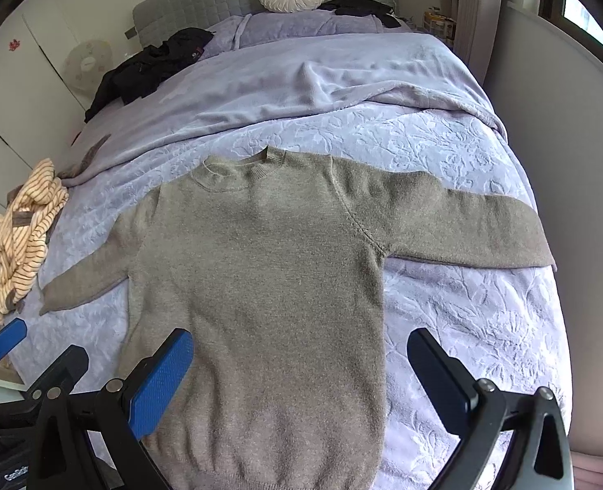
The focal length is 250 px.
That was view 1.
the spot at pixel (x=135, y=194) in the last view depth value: 463 mm
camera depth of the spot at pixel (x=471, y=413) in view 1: 52 mm
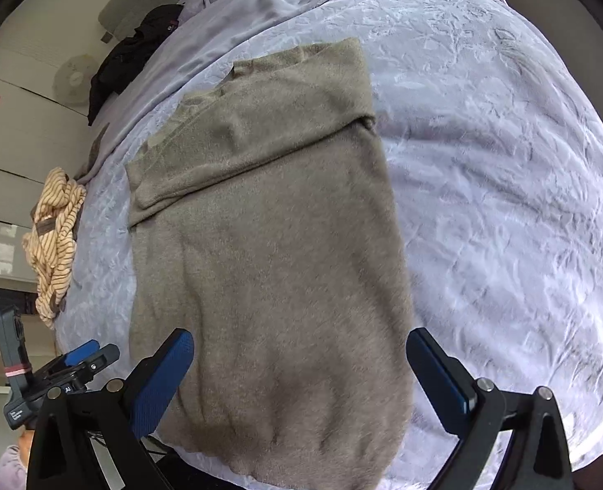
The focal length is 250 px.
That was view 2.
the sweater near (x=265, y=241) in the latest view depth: 248 mm
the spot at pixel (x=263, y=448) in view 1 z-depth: 211 mm
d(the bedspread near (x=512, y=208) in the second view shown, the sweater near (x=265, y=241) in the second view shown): 234 mm
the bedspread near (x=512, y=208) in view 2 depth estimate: 158 mm
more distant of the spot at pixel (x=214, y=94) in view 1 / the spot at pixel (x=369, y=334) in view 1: the spot at pixel (x=214, y=94) in view 1
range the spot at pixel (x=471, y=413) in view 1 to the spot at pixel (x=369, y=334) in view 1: 233 mm
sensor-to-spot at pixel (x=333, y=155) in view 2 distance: 235 mm
